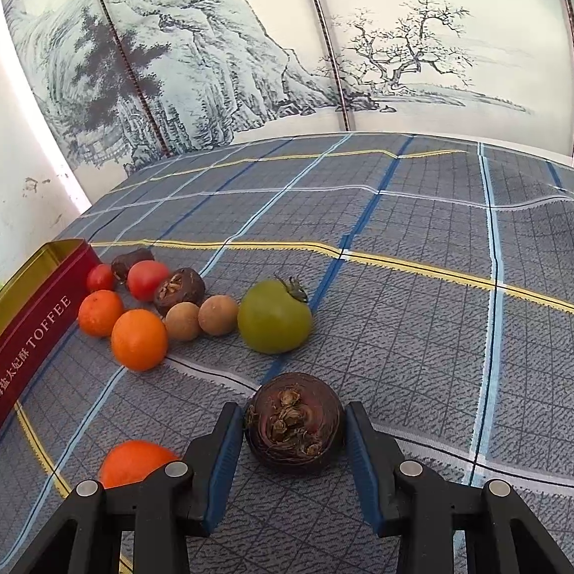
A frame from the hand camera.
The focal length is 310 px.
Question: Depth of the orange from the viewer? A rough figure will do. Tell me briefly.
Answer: Depth: 98 millimetres.

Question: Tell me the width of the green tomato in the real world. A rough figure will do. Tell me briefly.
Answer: The green tomato: about 36 millimetres.

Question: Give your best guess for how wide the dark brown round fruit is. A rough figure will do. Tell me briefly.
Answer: Maybe 38 millimetres.

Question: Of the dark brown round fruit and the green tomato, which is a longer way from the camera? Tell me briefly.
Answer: The green tomato is further away.

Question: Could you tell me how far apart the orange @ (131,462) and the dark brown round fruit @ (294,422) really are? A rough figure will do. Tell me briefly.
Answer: Approximately 65 millimetres.

